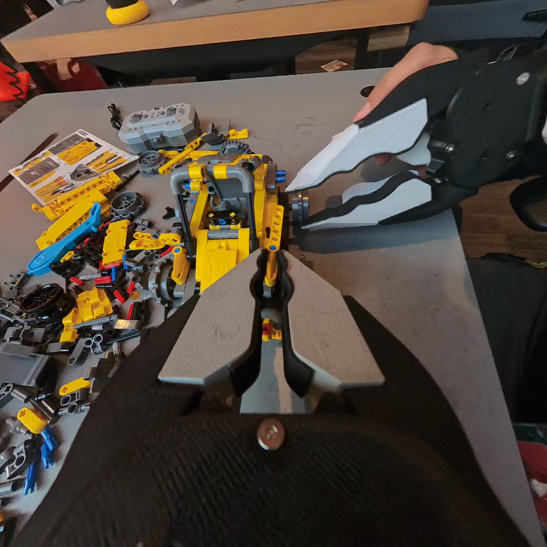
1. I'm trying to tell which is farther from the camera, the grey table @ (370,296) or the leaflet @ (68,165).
leaflet
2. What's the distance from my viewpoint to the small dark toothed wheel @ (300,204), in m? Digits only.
0.190
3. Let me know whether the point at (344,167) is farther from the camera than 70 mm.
yes
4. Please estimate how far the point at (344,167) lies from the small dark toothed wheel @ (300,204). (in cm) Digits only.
4.3
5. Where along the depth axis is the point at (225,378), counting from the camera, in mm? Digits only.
66
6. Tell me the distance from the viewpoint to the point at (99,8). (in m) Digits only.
0.470
